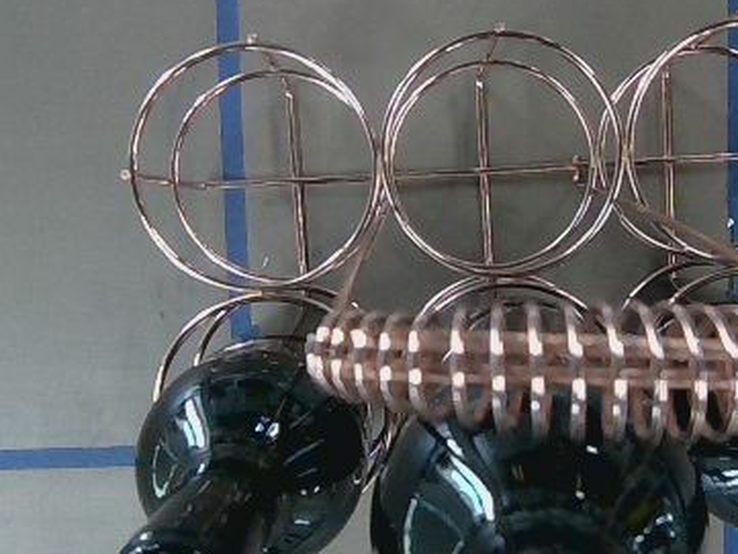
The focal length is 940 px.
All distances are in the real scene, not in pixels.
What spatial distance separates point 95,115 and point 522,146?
0.652ft

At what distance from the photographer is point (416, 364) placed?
13.3 cm

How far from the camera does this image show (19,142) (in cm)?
46.4

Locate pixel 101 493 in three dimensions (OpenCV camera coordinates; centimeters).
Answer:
(-12.9, 10.6, 47.4)

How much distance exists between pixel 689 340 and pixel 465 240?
1.061 feet

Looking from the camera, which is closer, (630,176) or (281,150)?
(630,176)

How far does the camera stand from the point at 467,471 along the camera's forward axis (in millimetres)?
188

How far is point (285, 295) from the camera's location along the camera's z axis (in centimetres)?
42.7

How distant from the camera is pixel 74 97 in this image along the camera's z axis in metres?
0.460

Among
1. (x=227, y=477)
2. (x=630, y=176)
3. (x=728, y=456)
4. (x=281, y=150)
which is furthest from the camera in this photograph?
(x=281, y=150)

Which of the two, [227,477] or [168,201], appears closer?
[227,477]

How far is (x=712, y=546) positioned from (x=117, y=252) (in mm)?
323

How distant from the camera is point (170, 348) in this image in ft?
1.519

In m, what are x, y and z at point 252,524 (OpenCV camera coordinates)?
(-0.028, 0.060, 0.230)

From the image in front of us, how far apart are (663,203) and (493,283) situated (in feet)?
0.295

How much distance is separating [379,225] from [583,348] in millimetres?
299

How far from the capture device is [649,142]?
439mm

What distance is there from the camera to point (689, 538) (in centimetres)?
18.9

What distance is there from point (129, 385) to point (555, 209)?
0.722 feet

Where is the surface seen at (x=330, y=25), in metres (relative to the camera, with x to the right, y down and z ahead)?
(-0.017, -0.116, 0.448)

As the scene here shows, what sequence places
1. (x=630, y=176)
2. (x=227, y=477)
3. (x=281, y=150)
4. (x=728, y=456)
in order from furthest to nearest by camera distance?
(x=281, y=150) > (x=630, y=176) > (x=728, y=456) > (x=227, y=477)

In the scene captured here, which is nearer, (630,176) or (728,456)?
(728,456)

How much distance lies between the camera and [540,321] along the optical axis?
0.443 ft
